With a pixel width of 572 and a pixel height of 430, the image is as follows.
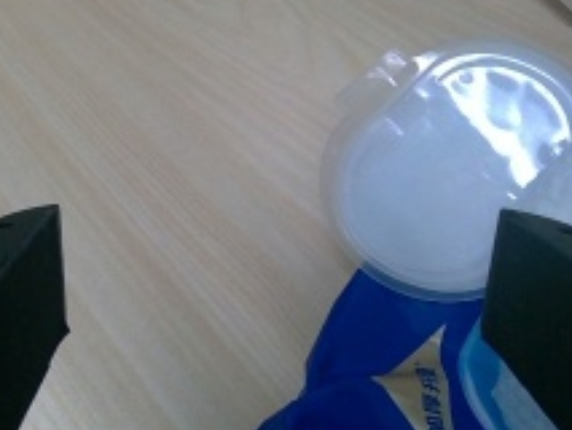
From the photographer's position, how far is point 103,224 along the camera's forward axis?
0.208 meters

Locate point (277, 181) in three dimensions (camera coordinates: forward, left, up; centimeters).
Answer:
(21.9, 0.4, 1.3)

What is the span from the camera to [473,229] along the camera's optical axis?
167mm

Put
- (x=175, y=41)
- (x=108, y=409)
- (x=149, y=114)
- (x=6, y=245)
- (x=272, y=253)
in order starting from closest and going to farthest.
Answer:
(x=6, y=245)
(x=108, y=409)
(x=272, y=253)
(x=149, y=114)
(x=175, y=41)

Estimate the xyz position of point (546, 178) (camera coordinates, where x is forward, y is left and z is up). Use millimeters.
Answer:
(159, -66, 10)

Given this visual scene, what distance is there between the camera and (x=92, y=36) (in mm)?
258

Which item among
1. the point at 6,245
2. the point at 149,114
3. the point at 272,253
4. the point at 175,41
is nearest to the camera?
the point at 6,245

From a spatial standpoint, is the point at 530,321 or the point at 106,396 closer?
the point at 530,321

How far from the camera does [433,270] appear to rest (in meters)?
0.162

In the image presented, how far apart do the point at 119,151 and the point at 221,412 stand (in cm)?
10.8

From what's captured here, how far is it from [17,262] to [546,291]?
0.075 meters

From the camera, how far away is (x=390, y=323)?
0.506 feet

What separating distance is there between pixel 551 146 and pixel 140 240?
13.4 cm

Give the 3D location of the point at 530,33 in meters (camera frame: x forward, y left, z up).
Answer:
(0.257, -0.102, 0.077)

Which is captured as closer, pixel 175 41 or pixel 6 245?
pixel 6 245

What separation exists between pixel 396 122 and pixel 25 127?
0.150m

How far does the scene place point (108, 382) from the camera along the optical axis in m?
0.180

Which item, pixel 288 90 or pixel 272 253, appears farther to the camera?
pixel 288 90

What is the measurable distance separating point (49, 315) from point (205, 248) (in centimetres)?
11.5

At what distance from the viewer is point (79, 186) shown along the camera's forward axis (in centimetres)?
21.6

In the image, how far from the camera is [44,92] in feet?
0.789

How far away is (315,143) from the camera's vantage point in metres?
0.227

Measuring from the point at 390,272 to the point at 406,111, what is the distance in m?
0.050
